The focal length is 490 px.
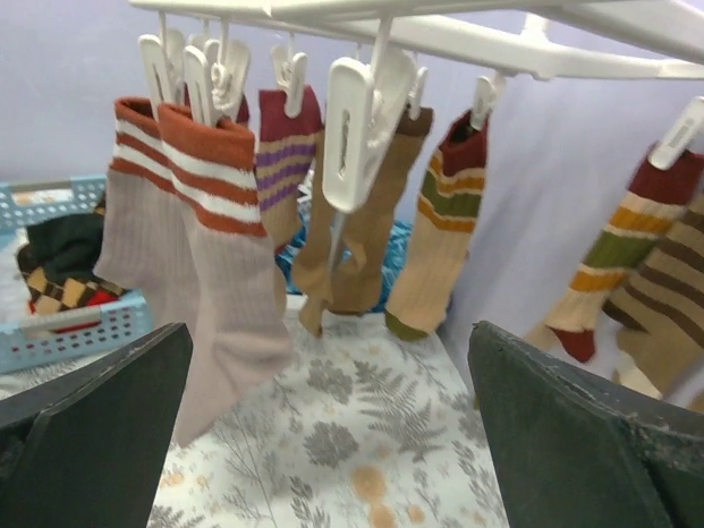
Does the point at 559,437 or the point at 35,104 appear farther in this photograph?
the point at 35,104

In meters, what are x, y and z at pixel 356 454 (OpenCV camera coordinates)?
(0.005, 0.218, 0.557)

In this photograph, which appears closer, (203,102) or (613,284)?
(203,102)

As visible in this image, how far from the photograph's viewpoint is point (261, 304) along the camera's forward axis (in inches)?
11.31

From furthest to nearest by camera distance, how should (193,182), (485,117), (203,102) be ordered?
1. (485,117)
2. (193,182)
3. (203,102)

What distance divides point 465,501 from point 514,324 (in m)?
0.216

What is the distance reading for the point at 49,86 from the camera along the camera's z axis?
2.482 ft

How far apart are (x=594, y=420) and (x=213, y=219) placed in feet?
0.693

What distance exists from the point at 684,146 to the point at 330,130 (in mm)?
322

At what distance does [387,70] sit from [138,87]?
77.4 cm

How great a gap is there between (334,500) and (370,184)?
44.0cm

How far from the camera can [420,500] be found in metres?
0.533

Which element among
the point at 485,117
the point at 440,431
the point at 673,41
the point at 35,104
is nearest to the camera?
the point at 673,41

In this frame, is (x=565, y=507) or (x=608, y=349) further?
(x=608, y=349)

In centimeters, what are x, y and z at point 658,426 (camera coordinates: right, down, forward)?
(4.2, 2.2, 6.8)

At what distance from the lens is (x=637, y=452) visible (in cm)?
6.8

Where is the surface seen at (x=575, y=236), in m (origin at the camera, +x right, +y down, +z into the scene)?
(0.235, -0.029, 0.528)

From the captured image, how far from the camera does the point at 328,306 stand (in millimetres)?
637

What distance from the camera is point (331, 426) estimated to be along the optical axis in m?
0.578

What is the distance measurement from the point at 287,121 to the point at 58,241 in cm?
36.8

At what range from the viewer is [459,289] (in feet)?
2.370

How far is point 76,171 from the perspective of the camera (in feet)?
2.810

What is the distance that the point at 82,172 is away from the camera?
0.861 meters
